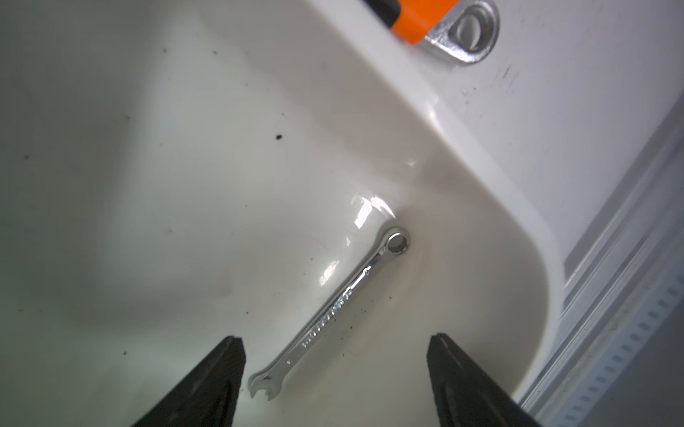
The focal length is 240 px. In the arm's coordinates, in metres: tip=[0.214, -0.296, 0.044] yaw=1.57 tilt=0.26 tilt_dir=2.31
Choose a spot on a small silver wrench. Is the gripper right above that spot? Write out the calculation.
Small silver wrench: pixel (339, 301)
Where the gripper would land: (327, 292)
Offset right in the picture ≈ 0.007 m
Offset up in the picture ≈ -0.007 m
Picture right, in the arm's axes = (cos(yaw), sin(yaw)) = (cos(1.57), sin(1.57)) = (0.001, 1.000)
Picture up, in the arm's axes = (-sin(yaw), cos(yaw)) = (-1.000, 0.001)
Move = offset right * picture right + offset up * picture up = 0.007 * (0.001, 1.000) + (-0.007) * (-1.000, 0.001) = (0.007, 0.007) m
New position = tip + move = (0.214, -0.296) + (0.007, 0.007) = (0.221, -0.289) m
Distance to move = sqrt(0.007^2 + 0.007^2) = 0.010 m
Lined up (within 0.02 m)? 0.010 < 0.02, so yes
